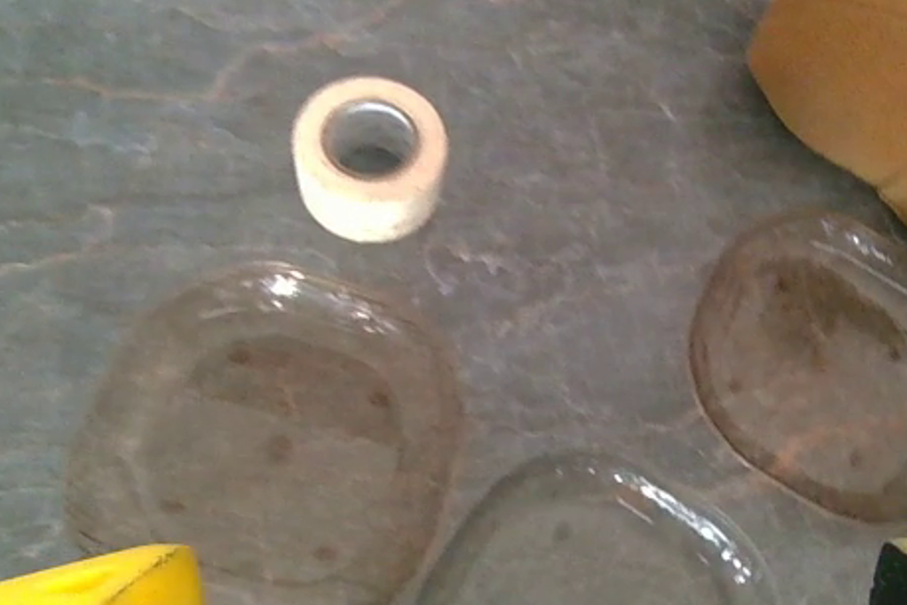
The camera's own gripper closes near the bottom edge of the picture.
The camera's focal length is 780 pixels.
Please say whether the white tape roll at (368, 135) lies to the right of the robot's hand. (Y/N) N
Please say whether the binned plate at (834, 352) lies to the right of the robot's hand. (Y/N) Y
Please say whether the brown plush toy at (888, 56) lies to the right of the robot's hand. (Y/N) Y
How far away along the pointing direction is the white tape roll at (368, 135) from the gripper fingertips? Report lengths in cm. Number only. 29.4
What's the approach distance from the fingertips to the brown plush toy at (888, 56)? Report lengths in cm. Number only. 30.2
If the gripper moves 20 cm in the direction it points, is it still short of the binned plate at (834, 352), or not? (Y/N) Y
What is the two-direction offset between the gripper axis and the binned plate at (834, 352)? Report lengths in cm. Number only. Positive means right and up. (15.0, -12.1)
